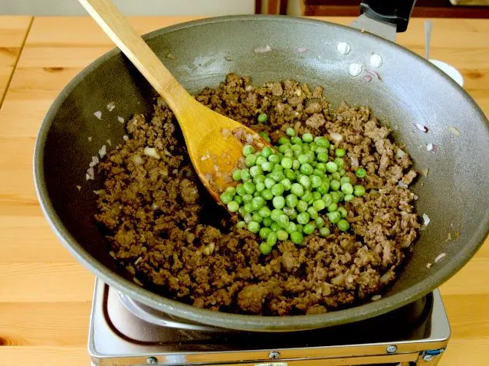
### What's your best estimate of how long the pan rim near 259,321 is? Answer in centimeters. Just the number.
26.0

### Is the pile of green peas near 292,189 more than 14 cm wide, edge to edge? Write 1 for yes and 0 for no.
0

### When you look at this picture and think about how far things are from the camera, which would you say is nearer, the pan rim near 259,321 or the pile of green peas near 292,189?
pan rim

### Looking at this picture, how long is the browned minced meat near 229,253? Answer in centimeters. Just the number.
23.2

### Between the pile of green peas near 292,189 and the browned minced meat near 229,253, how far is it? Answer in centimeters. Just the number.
7.7

